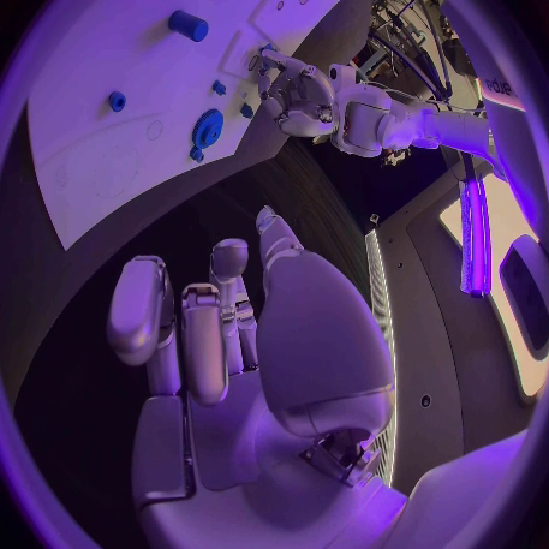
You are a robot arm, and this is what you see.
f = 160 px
how far away is the surface at [357, 238] from the camera in this shot
Report lengths in metres. No need to be exact. Tell me briefly.
Answer:
About 2.2 m.
Guess how far the surface at [327, 210] is from the lens. Report lengths in metres. No need to be exact. Tell me briefly.
Answer:
Roughly 1.8 m.
Who's closer to the camera, the surface at [144, 124] or the surface at [410, 242]? Tell me briefly.
Answer:
The surface at [144, 124] is closer.
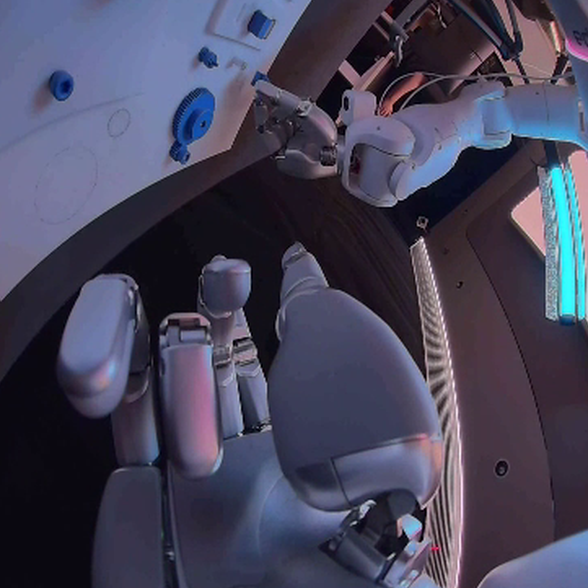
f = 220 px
how far away is the surface at [142, 183] from the camera in this shot
Report lengths in metres. No need to be exact. Tell me briefly.
Answer:
About 0.2 m.
Guess how far the surface at [163, 144] is from the lens. Report lengths in metres. No need to be exact. Tell me briefly.
Answer:
Roughly 0.2 m.
Who's closer to the camera, the surface at [465, 385] or the surface at [246, 153]? Tell me briefly.
Answer:
The surface at [246, 153] is closer.
